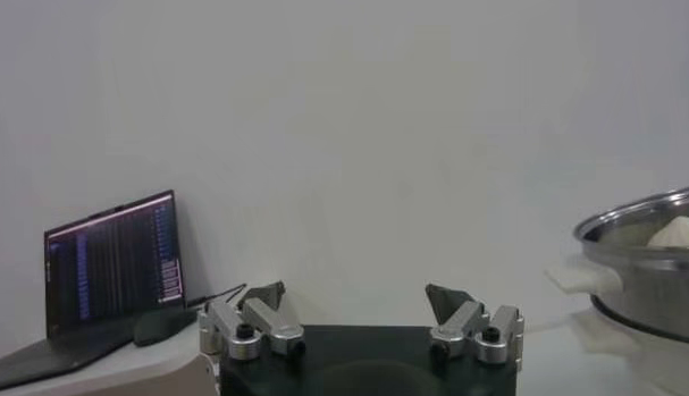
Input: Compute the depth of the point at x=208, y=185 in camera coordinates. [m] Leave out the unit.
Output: 0.792
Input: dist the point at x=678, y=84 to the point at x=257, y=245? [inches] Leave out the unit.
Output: 31.2
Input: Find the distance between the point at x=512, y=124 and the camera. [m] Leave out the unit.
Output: 0.660
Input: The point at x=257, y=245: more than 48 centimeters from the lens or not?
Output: Yep.
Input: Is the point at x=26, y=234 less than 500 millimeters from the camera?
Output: Nope.
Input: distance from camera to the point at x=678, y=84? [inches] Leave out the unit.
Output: 23.5
